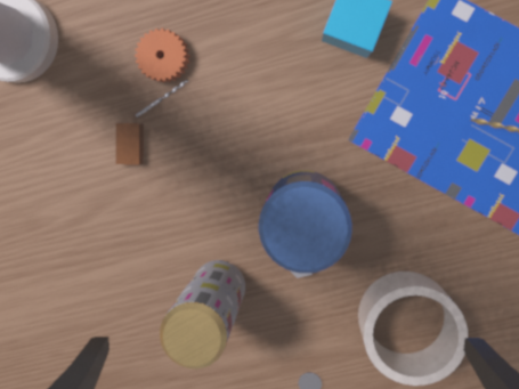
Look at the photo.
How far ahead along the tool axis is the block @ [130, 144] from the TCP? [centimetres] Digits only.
37.4

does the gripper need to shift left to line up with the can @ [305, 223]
no

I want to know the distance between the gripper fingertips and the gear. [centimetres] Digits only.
39.9

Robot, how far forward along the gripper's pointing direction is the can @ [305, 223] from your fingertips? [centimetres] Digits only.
25.2

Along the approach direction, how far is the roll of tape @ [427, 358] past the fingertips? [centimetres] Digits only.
30.3

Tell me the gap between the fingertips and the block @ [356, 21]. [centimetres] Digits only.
36.2

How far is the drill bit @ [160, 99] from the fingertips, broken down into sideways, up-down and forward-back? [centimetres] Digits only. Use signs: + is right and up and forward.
-10.2, 1.6, 39.0

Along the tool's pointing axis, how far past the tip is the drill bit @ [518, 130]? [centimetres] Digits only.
32.6

